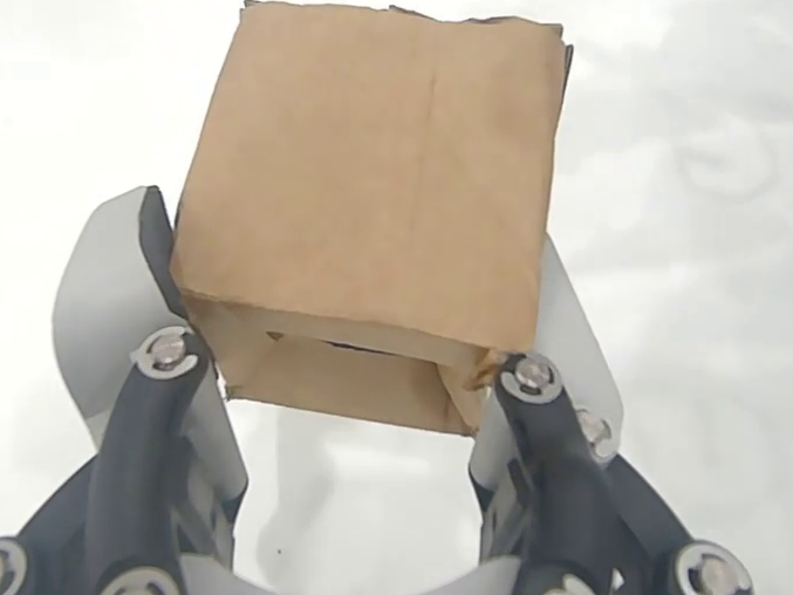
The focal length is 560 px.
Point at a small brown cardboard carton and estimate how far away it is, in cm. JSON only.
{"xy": [364, 205], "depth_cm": 10.9}
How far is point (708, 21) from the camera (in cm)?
40.0
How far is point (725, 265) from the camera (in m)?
0.30
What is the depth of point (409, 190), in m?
0.11
